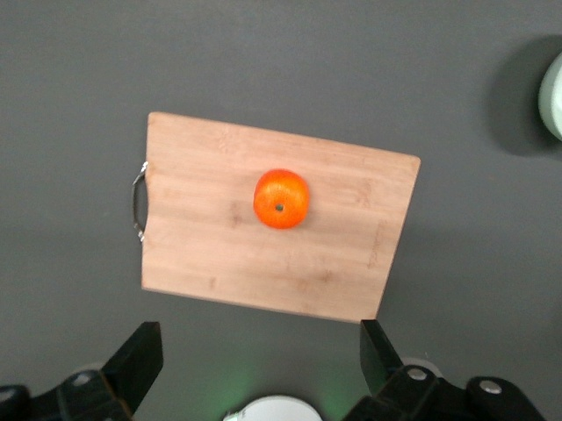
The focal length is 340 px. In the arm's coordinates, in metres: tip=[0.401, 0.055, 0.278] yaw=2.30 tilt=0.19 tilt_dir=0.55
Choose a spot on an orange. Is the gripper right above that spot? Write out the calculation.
Orange: at (282, 196)
Going straight down, the gripper lands at: (280, 216)
Offset right in the picture ≈ 0.002 m
Offset up in the picture ≈ 0.021 m
Picture right, in the arm's axes = (cos(yaw), sin(yaw)) = (cos(2.30), sin(2.30)) = (-0.666, 0.746)
Picture up, in the arm's axes = (-sin(yaw), cos(yaw)) = (-0.746, -0.666)
Move = offset right × picture right + offset up × picture up = 0.002 × (-0.666, 0.746) + 0.021 × (-0.746, -0.666) = (-0.017, -0.012) m
Goal = tip + move = (0.401, 0.055) + (-0.017, -0.012) = (0.384, 0.043) m
Distance to move = √((-0.017)² + (-0.012)²) = 0.021 m
Lined up (within 0.02 m)? 0.021 ≥ 0.02, so no
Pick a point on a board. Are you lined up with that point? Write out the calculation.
Board: at (207, 249)
Going straight down, the gripper lands at: (280, 216)
Offset right in the picture ≈ -0.101 m
Offset up in the picture ≈ -0.063 m
Picture right, in the arm's axes = (cos(yaw), sin(yaw)) = (cos(2.30), sin(2.30)) = (-0.666, 0.746)
Picture up, in the arm's axes = (-sin(yaw), cos(yaw)) = (-0.746, -0.666)
Move = offset right × picture right + offset up × picture up = -0.101 × (-0.666, 0.746) + (-0.063) × (-0.746, -0.666) = (0.114, -0.033) m
Goal = tip + move = (0.401, 0.055) + (0.114, -0.033) = (0.515, 0.022) m
Distance to move = √(0.114² + (-0.033)²) = 0.119 m
Lined up (within 0.02 m)? 0.119 ≥ 0.02, so no
